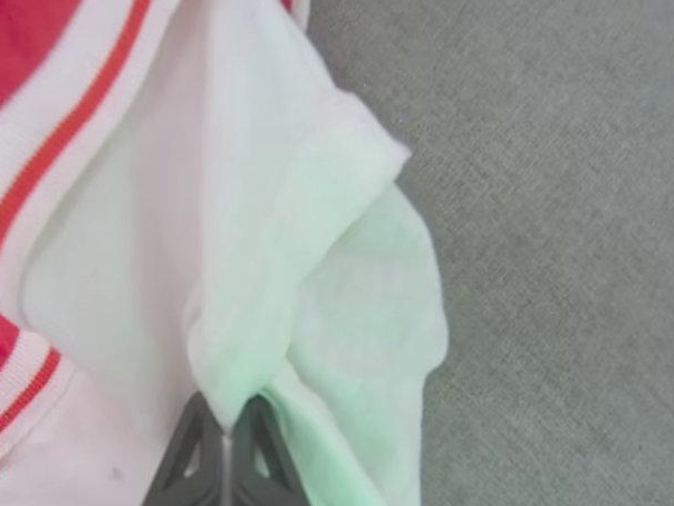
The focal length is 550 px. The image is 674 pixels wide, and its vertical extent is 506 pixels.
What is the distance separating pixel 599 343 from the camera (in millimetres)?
197

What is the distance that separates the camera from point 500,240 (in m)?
0.189

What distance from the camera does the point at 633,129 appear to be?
0.712 ft

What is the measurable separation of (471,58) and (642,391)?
4.86 inches

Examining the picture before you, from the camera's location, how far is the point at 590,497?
18.9cm

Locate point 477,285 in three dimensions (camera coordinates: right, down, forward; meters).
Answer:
(0.042, 0.011, 0.184)

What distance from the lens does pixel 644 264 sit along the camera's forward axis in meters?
0.209

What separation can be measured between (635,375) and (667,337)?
19mm

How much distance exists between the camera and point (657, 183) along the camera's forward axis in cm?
21.7

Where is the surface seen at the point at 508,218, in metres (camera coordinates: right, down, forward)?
(0.053, -0.010, 0.192)

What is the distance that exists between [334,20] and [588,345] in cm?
13.2

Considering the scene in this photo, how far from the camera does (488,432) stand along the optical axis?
0.178m

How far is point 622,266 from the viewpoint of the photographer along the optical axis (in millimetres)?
205

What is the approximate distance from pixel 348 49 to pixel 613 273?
0.114 metres

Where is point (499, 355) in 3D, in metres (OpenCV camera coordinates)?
(0.049, 0.033, 0.183)

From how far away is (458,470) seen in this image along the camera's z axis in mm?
174

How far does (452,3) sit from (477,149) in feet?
0.168

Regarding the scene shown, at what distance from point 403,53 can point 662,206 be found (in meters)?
0.105
